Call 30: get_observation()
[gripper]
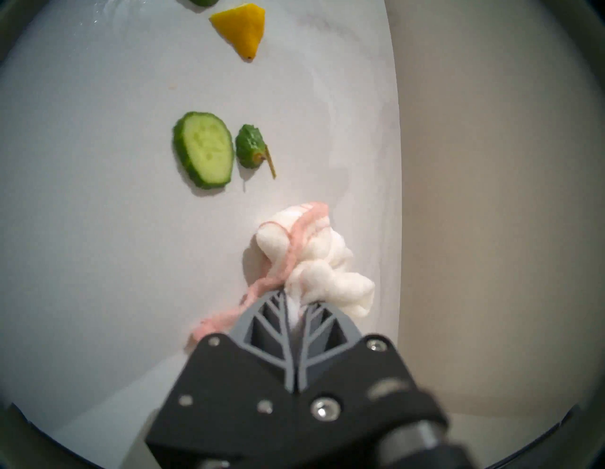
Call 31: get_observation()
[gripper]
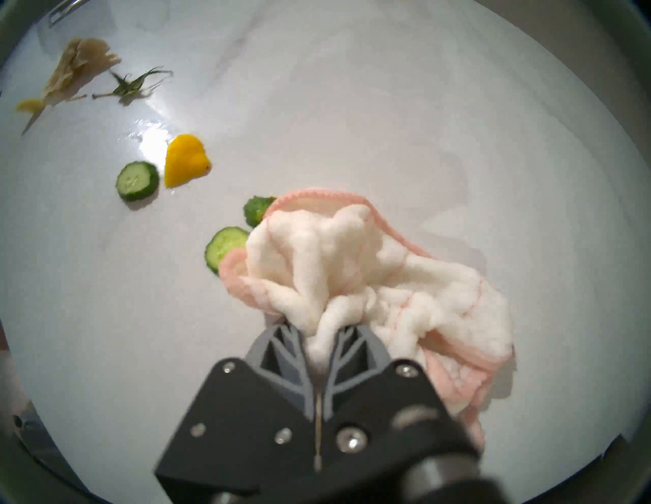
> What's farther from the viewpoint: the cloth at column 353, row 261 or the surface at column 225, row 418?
The cloth at column 353, row 261 sits farther back.
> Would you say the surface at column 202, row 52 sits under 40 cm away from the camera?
yes
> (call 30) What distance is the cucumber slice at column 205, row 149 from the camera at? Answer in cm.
Its depth is about 8.8 cm.
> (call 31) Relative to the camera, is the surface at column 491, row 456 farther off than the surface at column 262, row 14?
no
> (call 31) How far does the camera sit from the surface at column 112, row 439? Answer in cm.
Roughly 9.1 cm from the viewpoint.
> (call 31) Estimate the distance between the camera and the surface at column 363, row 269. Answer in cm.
The depth is 11.1 cm.
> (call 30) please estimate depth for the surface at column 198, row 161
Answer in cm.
About 8.5 cm.
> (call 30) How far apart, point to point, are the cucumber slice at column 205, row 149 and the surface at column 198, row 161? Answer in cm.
Looks like 0.7 cm.
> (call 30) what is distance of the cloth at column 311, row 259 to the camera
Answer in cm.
Maybe 11.0 cm.
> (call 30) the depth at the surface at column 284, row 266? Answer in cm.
It's roughly 10.3 cm from the lens.
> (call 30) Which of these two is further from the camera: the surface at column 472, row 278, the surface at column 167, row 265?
The surface at column 472, row 278 is the farther one.
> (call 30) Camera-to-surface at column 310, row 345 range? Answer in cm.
Estimated at 7.4 cm.
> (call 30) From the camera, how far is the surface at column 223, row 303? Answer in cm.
10.0 cm.
